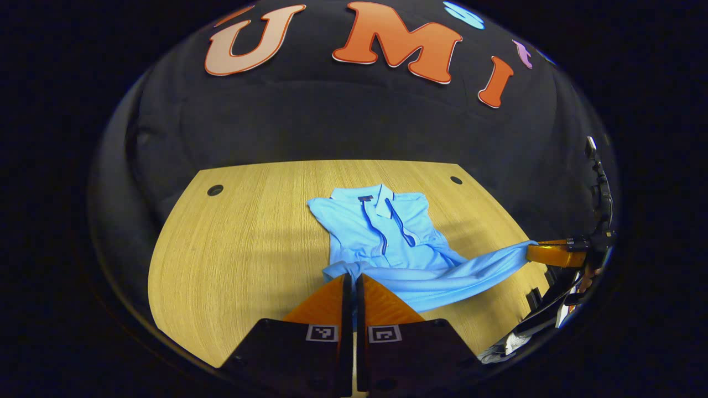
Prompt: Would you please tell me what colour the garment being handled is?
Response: The garment is light blue.

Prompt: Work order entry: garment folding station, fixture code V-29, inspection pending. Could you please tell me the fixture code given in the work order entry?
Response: V-29

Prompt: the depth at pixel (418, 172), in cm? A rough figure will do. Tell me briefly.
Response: The depth of pixel (418, 172) is 64 cm.

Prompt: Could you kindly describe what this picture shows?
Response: A wide-angle view shows a gripper and another orange-tipped tool handling a shirt on a woodgrain table, with colourful letters on a dark backdrop behind it.

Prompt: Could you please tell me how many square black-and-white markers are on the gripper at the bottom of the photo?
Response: Two markers

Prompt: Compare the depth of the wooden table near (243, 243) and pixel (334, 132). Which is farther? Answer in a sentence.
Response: Of the wooden table near (243, 243) and pixel (334, 132), the one sitting further away is pixel (334, 132).

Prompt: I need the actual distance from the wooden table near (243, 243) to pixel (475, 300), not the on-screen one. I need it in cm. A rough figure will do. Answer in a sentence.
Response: In the real scene, the wooden table near (243, 243) and pixel (475, 300) are separated by 49 cm, point to point.

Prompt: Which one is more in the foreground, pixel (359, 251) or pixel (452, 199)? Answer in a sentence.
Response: Between pixel (359, 251) and pixel (452, 199), the one closer to the camera is pixel (359, 251).

